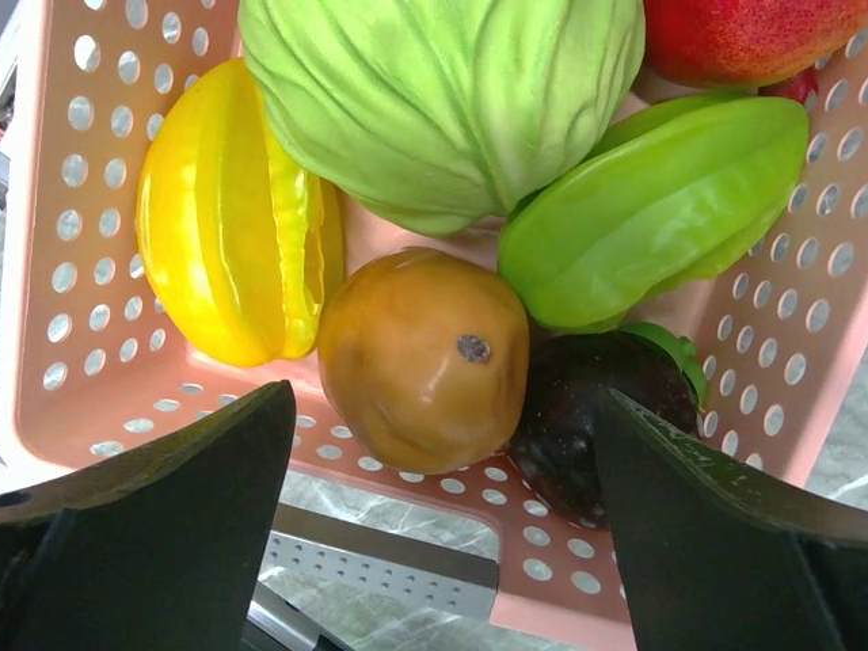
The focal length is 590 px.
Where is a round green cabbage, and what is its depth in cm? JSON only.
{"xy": [441, 101], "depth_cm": 12.3}
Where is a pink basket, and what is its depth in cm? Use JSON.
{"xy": [106, 383], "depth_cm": 18.7}
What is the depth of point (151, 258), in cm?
17.7
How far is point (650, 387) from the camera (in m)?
0.169
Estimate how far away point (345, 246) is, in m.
0.215
